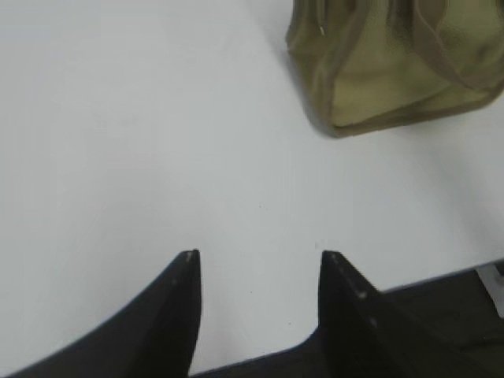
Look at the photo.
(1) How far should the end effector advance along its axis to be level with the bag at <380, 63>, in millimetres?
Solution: roughly 255 mm
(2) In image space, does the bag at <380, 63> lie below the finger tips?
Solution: no
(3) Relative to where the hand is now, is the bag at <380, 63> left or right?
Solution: right
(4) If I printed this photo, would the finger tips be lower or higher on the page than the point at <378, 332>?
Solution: higher
